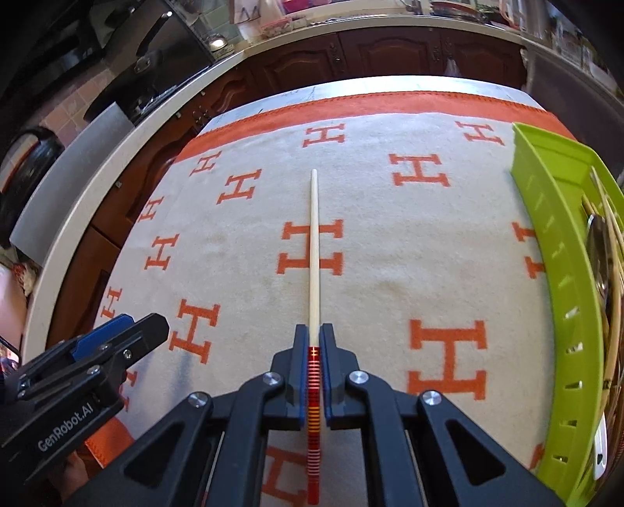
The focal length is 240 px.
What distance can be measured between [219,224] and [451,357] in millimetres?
213

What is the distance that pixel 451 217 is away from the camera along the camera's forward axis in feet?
0.473

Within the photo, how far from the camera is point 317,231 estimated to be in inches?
6.63

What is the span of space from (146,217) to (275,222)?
23.7cm

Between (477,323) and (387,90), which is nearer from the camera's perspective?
(477,323)

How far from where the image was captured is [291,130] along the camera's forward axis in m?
0.262

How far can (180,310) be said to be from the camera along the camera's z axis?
17.6cm

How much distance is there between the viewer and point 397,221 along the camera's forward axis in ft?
0.510

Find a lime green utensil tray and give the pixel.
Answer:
(546, 242)

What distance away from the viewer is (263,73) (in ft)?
2.211

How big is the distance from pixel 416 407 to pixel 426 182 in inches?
6.35

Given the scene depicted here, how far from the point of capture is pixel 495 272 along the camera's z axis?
0.117 m

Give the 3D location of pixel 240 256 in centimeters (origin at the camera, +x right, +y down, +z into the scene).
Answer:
(-5.7, -1.0, 18.2)

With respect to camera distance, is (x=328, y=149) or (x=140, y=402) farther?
(x=328, y=149)

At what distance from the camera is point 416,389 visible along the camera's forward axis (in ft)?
0.343

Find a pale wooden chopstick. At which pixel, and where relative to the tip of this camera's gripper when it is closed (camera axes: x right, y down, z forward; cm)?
[313, 254], offset (-0.1, -4.6, 2.9)

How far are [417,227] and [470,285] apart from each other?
53mm

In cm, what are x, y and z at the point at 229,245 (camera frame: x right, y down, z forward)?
(-7.0, -2.0, 19.2)

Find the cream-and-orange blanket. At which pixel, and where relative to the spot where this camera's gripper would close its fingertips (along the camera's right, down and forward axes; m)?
[390,254], offset (0.048, -0.046, 0.017)

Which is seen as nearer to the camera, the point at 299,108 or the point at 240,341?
the point at 240,341
